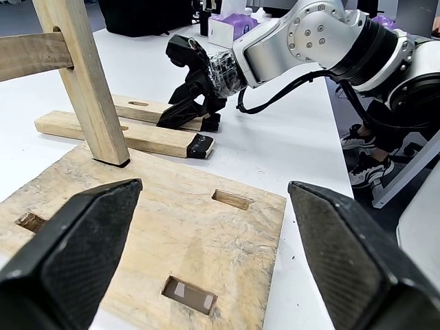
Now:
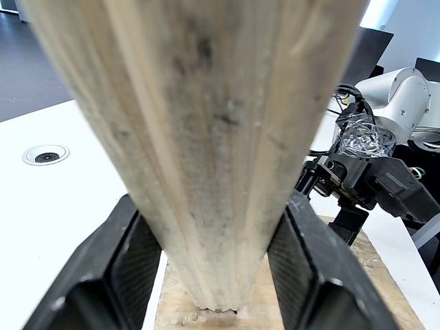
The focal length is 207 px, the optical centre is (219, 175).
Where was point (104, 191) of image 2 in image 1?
[20, 155]
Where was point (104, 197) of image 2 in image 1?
[18, 161]
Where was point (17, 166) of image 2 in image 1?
out of view
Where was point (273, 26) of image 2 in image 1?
out of view
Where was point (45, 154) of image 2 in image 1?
out of view
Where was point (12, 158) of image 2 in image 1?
out of view
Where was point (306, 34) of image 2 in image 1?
out of view
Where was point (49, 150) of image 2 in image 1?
out of view
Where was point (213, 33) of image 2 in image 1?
out of view
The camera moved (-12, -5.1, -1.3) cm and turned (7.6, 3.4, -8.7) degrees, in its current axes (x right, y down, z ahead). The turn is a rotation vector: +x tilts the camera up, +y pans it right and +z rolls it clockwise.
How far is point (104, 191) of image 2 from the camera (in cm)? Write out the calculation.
Match in image 1: (20, 155)
Lens distortion: small
With the camera's turn undone = (20, 155) rotated by (-7.6, -3.4, 8.7) degrees = (2, 150)
Shift in x = 2 - 104 = -102 px
Pixels from centre = 2 - 219 = -217 px
Depth = (focal length · move right - pixels from centre · move ahead) / shift = (207 · (-12) - (-217) · (-1.3)) / (-102) = (-2484 - 282.1) / (-102) = -2766.1 / (-102) = 27.1 cm
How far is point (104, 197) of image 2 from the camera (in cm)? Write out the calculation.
Match in image 1: (18, 161)
Lens distortion: small
With the camera's turn undone = (18, 161) rotated by (-7.6, -3.4, 8.7) degrees = (-2, 156)
Shift in x = -2 - 104 = -106 px
Pixels from centre = -2 - 219 = -221 px
Depth = (focal length · move right - pixels from centre · move ahead) / shift = (207 · (-12) - (-221) · (-1.3)) / (-106) = (-2484 - 287.3) / (-106) = -2771.3 / (-106) = 26.1 cm
